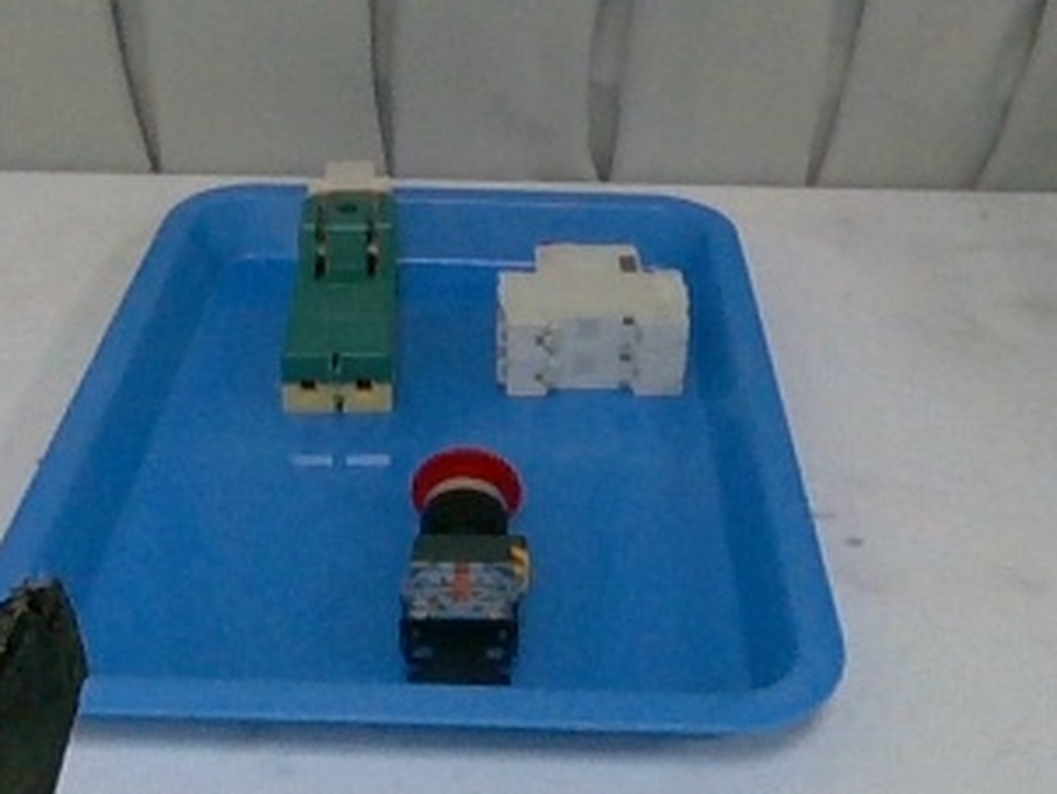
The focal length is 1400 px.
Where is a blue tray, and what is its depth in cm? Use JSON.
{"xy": [229, 533], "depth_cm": 50.2}
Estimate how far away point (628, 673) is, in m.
0.448
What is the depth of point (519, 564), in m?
0.443
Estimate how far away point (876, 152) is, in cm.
72.8
